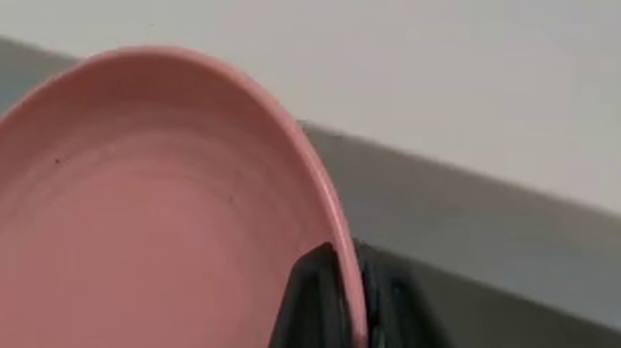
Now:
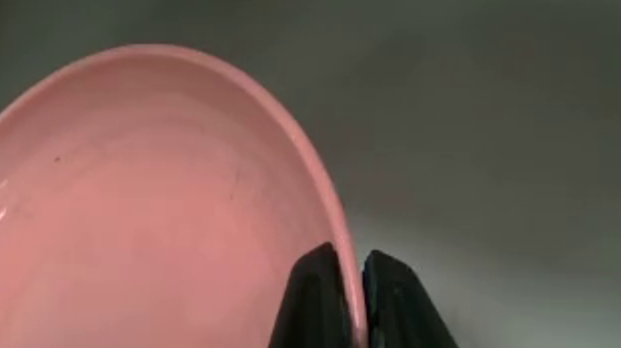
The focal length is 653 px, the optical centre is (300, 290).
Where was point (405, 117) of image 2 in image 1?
out of view
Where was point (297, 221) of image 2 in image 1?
moved
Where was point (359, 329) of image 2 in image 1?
on the gripper
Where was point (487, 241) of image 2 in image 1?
out of view
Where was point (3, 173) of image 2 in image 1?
moved
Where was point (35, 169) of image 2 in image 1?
moved
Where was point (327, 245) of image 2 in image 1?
on the gripper
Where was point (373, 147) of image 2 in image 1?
out of view
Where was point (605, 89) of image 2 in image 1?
out of view
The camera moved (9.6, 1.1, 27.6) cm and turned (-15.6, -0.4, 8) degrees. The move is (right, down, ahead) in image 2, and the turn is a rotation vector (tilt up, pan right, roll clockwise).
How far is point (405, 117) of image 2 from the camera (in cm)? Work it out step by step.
Same point in image 1: out of view, so can't triangulate
Depth ~ 32.1 cm
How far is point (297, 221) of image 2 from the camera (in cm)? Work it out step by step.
Same point in image 1: it moved, so can't triangulate
Depth ~ 13.5 cm
